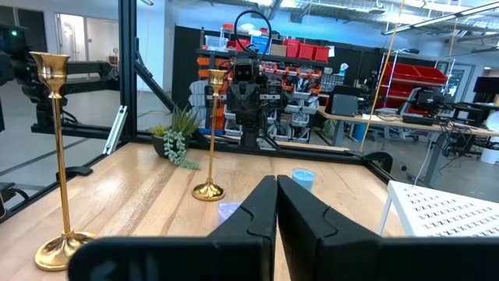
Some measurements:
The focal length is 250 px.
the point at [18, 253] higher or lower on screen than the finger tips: Lower.
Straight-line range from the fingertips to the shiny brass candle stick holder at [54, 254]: 0.351 meters.
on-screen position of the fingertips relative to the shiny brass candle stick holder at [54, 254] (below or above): Above.
